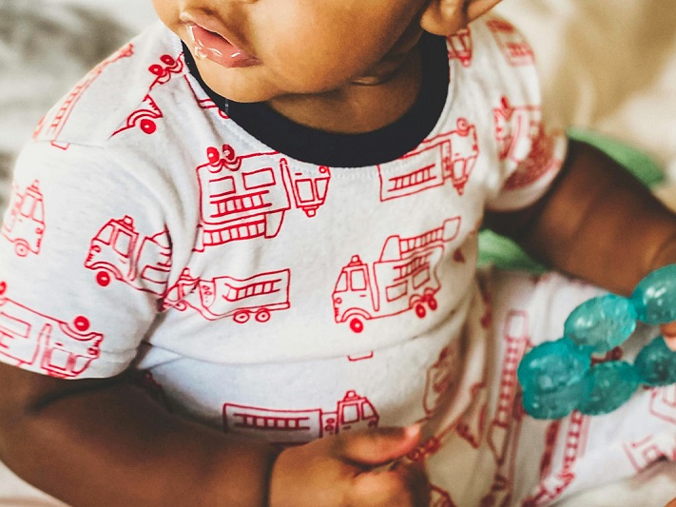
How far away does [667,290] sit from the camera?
569mm

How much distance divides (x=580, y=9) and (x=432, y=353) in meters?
0.61

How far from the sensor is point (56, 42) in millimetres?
899

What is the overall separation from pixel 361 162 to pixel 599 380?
0.25 metres

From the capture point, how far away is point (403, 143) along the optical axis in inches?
21.2

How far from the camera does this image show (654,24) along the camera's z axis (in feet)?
3.41

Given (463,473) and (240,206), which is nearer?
(240,206)

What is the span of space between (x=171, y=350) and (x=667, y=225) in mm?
420

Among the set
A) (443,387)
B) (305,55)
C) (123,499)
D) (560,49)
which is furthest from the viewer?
(560,49)

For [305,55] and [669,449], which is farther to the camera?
[669,449]

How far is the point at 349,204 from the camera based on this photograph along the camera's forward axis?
0.53 metres

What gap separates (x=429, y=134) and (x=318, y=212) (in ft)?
0.32

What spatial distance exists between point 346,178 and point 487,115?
0.46 feet

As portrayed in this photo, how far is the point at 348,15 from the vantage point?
1.40ft

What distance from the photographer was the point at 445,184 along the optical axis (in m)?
0.57

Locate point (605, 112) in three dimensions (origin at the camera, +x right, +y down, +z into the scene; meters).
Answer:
(0.32, -0.17, 0.99)

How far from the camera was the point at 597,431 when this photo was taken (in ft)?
2.16

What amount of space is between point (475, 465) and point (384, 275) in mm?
184

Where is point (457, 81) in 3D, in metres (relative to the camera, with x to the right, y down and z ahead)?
(0.09, -0.12, 0.59)

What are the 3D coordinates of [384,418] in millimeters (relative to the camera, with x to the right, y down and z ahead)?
(33, 117, 587)

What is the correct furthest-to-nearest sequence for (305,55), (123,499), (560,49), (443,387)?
(560,49) → (443,387) → (123,499) → (305,55)

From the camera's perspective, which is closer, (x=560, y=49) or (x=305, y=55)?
(x=305, y=55)

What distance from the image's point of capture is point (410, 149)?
543 mm
